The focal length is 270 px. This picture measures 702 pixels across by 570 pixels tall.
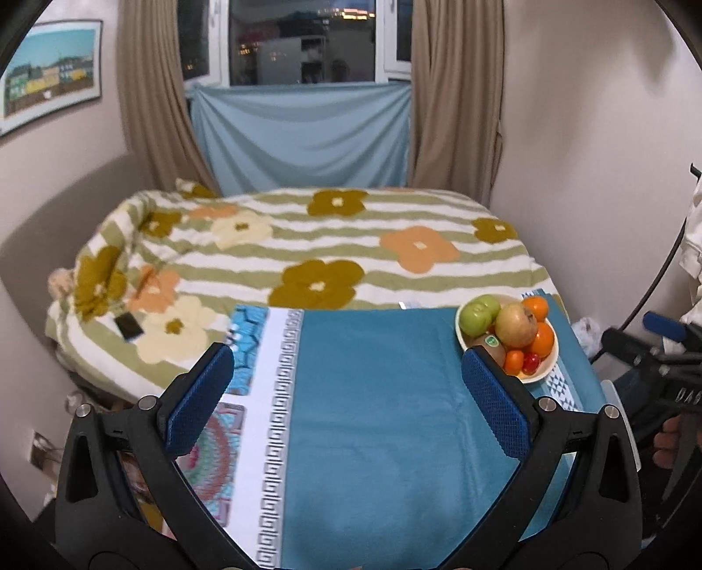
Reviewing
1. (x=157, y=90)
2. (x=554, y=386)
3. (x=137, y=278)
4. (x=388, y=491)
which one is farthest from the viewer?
(x=157, y=90)

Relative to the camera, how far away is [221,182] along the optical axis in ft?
4.97

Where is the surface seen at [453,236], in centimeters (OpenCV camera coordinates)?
(41.9, -13.1, 102.1)

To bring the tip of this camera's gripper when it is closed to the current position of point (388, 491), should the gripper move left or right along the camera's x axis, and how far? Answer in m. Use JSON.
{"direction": "right", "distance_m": 0.047}

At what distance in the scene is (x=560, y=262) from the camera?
2.934ft

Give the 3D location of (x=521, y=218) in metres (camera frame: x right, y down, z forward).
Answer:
(0.880, -0.259, 1.163)

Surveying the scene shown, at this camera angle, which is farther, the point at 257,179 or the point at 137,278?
the point at 257,179

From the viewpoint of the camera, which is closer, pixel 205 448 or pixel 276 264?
pixel 205 448

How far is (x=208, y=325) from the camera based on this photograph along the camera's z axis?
671 millimetres

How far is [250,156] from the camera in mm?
1445

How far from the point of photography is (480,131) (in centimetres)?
127.1

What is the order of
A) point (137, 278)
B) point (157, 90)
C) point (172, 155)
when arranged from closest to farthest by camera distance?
point (137, 278) → point (157, 90) → point (172, 155)

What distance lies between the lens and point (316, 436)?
0.29 m

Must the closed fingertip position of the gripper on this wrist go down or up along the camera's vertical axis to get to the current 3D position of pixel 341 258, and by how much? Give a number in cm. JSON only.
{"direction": "up", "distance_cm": 7.1}

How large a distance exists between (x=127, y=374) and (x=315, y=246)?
759mm

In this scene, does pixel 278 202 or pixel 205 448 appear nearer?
pixel 205 448

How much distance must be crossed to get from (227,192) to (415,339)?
1.56 meters

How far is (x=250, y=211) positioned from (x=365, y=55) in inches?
42.92

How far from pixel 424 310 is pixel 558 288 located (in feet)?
2.89

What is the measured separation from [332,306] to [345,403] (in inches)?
15.94

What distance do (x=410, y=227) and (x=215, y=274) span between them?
2.494 ft

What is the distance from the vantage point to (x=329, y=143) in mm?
1458

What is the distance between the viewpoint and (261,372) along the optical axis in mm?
367

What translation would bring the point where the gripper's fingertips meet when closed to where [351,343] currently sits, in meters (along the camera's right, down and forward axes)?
(0.004, 0.084, 0.288)

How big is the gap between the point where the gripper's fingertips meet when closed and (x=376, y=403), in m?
0.26

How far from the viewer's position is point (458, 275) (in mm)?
844

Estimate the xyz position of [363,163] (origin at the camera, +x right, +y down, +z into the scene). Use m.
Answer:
(0.089, -0.640, 1.547)
